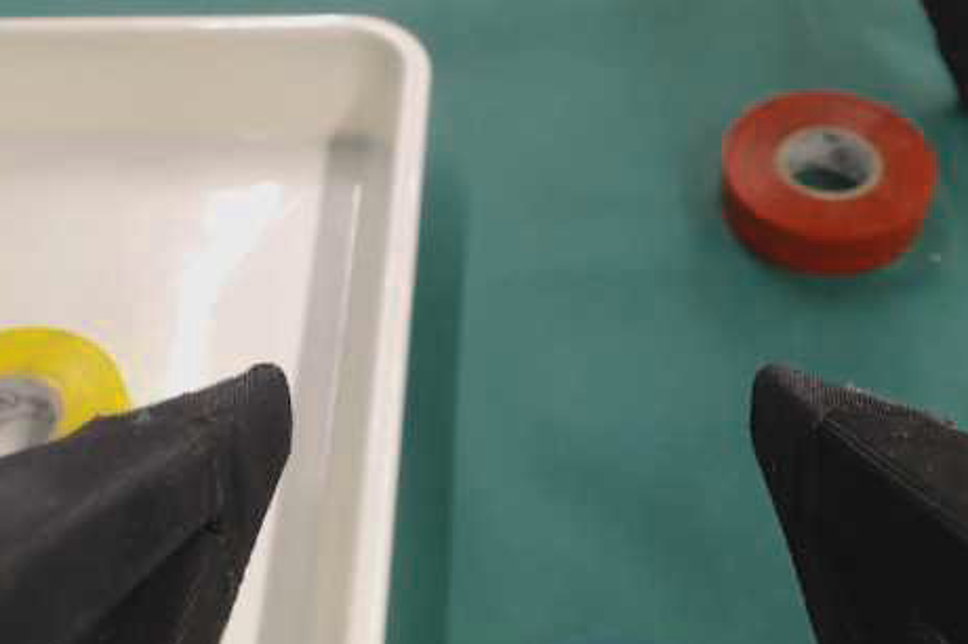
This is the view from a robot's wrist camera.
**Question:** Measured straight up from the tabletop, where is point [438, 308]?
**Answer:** 0.000 metres

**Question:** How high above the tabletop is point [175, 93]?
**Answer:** 0.019 metres

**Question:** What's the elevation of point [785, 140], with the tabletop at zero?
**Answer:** 0.017 metres

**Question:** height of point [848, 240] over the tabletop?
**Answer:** 0.018 metres

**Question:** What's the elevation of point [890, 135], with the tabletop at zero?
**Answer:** 0.019 metres

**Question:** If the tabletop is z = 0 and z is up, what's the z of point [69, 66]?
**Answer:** 0.029 metres

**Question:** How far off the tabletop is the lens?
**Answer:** 0.356 metres

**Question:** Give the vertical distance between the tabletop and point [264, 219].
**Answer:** 0.000 metres

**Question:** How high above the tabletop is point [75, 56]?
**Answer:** 0.033 metres

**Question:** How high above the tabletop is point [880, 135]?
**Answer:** 0.019 metres

